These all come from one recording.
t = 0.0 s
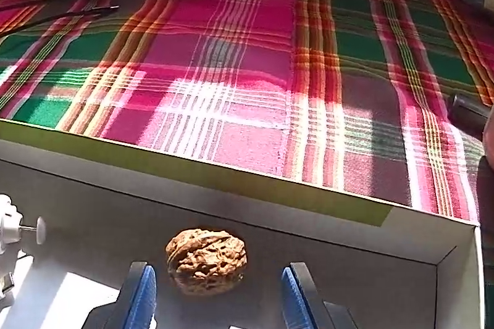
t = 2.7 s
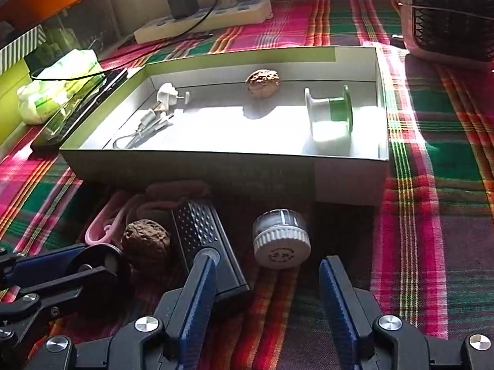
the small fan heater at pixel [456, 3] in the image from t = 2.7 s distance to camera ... 8.4 in
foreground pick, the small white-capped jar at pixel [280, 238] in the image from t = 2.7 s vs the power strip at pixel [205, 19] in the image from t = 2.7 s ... The small white-capped jar
